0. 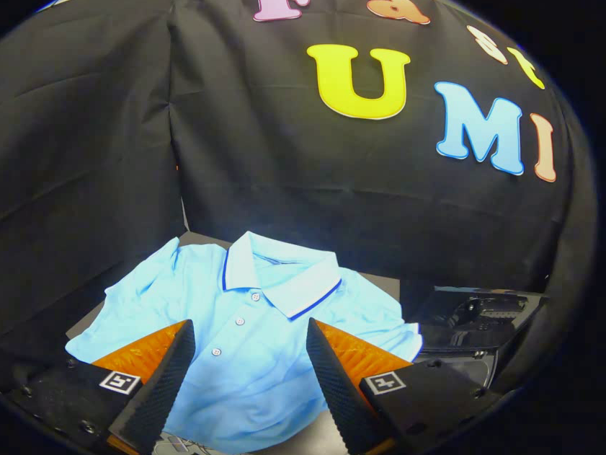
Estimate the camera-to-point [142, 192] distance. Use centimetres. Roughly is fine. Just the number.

61

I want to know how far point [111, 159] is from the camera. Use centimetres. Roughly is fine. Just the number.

49

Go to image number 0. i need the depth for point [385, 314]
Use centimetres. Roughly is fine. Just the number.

27

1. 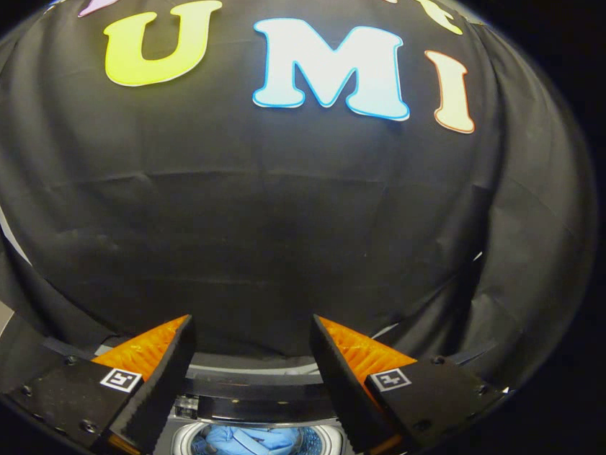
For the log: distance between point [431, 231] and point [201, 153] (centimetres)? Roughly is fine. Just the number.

72

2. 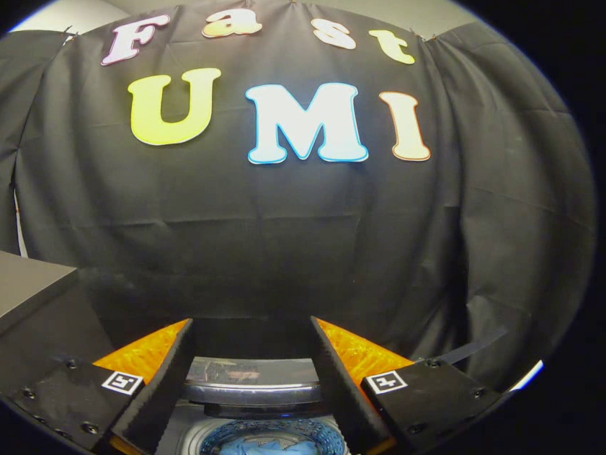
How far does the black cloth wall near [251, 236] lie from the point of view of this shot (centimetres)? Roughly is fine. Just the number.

60

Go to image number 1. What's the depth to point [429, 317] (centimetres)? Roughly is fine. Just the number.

76

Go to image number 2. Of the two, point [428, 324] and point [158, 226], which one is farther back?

point [428, 324]

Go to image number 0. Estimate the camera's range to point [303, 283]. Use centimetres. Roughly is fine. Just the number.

28

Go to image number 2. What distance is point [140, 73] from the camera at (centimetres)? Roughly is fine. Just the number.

43

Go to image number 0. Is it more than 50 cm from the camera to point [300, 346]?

nope

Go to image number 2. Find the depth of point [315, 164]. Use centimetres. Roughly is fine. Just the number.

59

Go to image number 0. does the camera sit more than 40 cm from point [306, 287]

nope

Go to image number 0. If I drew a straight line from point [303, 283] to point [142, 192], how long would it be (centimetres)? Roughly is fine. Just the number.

63

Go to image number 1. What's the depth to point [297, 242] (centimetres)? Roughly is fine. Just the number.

63

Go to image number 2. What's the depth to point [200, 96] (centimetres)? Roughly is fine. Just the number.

50

